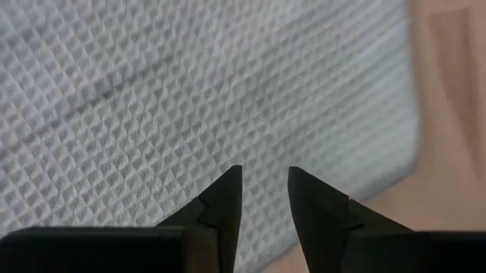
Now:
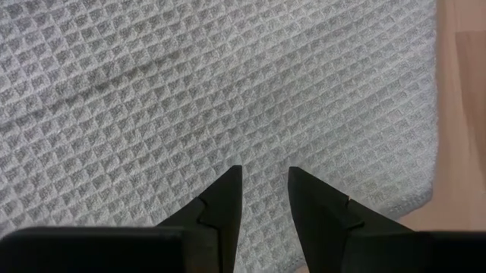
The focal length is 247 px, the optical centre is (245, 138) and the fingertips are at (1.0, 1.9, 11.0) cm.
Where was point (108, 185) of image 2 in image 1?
[120, 181]
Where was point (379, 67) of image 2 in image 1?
[358, 51]
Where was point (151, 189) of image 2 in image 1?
[159, 182]
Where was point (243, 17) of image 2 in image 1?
[227, 19]
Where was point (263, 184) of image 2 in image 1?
[260, 168]
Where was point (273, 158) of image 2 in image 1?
[267, 144]
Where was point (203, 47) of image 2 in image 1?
[193, 49]
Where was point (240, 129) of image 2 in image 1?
[234, 120]
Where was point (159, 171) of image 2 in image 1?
[165, 165]
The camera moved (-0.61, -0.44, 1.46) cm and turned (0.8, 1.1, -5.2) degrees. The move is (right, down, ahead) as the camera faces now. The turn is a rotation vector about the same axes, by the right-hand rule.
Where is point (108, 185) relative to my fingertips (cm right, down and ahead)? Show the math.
Match in image 1: (120, 181)
Lens distortion: small
Corrected for the turn = (120, 181) rotated by (-0.8, -1.1, 5.2) degrees = (110, 173)
Shift in y = 173 - 185 = -12 px
Pixels from centre = 173 - 138 = 35 px
Depth = (focal length × move down - pixels from centre × move ahead) / shift = (247 × (-0.44) - 35 × 1.46) / (-12) = (-108.68 - 51.1) / (-12) = -159.78 / (-12) = 13.3 cm
Right of the camera = (x - centre x) × depth / focal length = (108 - 245) × 13.3 / 247 = -7.4 cm
Down from the camera = (y - centre y) × depth / focal length = (185 - 138) × 13.3 / 247 = 2.5 cm
From the fingertips = (right, down, depth) - fingertips = (-7.4, 2.5, 13.3) - (1.0, 1.9, 11.0) = (-8.4, 0.6, 2.3) cm
Is that point where the fingertips would close? no
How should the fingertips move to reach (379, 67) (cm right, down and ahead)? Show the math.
Match in image 1: (358, 51)
Lens distortion: small
Corrected for the turn = (358, 51) rotated by (-0.8, -1.1, 5.2) degrees = (359, 66)
Shift in x = 359 - 379 = -20 px
Pixels from centre = 359 - 245 = 114 px
Depth = (focal length × move right - pixels from centre × move ahead) / shift = (247 × (-0.61) - 114 × 1.46) / (-20) = (-150.67 - 166.44) / (-20) = -317.11 / (-20) = 15.9 cm
Right of the camera = (x - centre x) × depth / focal length = (379 - 245) × 15.9 / 247 = 8.6 cm
Down from the camera = (y - centre y) × depth / focal length = (67 - 138) × 15.9 / 247 = -4.6 cm
From the fingertips = (right, down, depth) - fingertips = (8.6, -4.6, 15.9) - (1.0, 1.9, 11.0) = (7.6, -6.5, 4.9) cm
Is that point where the fingertips would close? no
